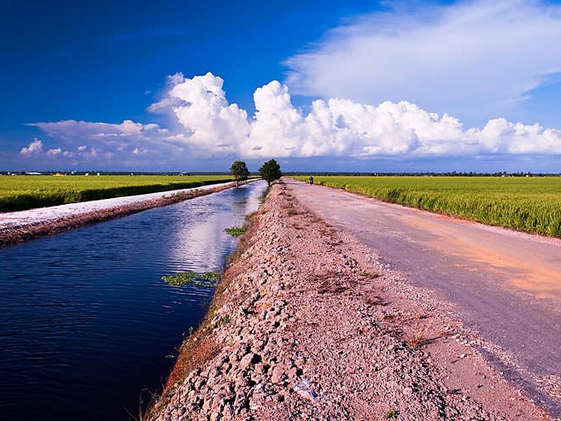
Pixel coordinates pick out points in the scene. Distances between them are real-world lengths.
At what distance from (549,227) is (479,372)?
632 inches

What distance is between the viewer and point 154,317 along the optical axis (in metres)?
10.3

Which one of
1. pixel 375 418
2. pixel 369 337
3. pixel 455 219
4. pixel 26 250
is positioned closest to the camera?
pixel 375 418

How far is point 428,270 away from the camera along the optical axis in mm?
11135

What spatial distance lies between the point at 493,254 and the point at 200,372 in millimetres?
11175

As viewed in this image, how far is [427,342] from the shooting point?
6.21 metres

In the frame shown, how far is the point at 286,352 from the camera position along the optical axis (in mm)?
5929

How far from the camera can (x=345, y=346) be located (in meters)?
6.08

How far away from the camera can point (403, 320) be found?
7184mm

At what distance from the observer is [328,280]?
10.0m

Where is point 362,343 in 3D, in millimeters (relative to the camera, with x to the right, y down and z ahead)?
(1264, 2052, 6108)

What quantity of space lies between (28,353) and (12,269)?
27.6 ft

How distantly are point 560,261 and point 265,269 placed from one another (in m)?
9.28

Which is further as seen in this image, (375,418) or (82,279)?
(82,279)

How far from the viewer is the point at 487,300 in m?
8.36

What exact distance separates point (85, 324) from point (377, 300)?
687cm

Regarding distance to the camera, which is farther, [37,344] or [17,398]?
[37,344]

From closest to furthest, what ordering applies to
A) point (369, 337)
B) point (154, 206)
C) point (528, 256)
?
point (369, 337) → point (528, 256) → point (154, 206)

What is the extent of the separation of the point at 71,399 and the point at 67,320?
380cm

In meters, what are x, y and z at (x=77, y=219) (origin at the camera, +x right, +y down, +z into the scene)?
(-14.40, 0.61, 28.28)

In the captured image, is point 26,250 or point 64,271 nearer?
point 64,271

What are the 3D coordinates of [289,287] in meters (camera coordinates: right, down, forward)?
(0.21, 1.83, 9.47)

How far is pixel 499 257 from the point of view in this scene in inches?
511
